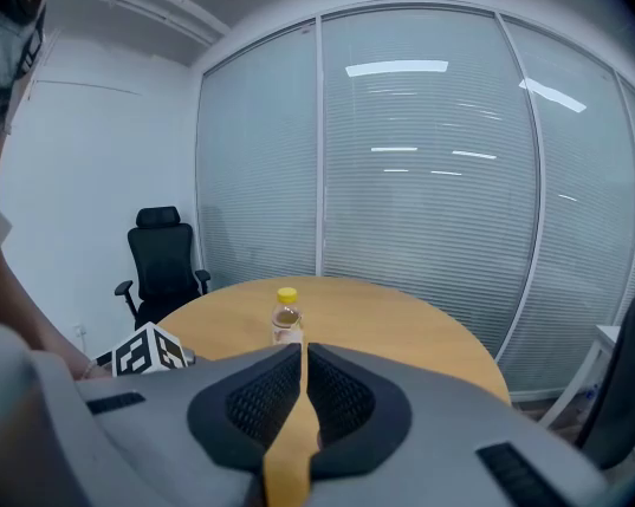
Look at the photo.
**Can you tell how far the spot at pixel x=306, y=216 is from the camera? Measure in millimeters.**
946

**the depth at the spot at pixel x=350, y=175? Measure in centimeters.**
81.8

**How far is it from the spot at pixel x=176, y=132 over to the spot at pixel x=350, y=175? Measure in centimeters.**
157.9

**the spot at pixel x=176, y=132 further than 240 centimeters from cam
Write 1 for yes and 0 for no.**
0

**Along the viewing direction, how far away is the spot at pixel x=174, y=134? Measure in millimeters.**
1108

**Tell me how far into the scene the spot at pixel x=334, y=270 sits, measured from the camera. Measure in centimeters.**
95.3

